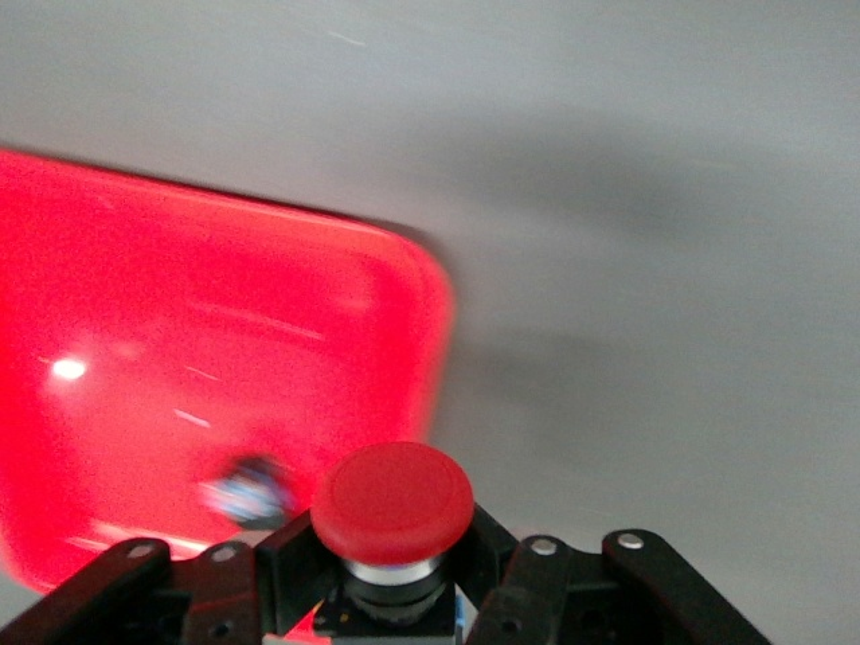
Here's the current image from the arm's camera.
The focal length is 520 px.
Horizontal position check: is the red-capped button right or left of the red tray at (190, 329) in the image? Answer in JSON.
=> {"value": "right"}
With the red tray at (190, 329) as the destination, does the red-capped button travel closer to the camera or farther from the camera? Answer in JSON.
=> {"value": "farther"}
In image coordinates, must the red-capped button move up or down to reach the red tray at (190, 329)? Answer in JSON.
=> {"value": "up"}
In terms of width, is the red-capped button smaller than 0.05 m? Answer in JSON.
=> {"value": true}
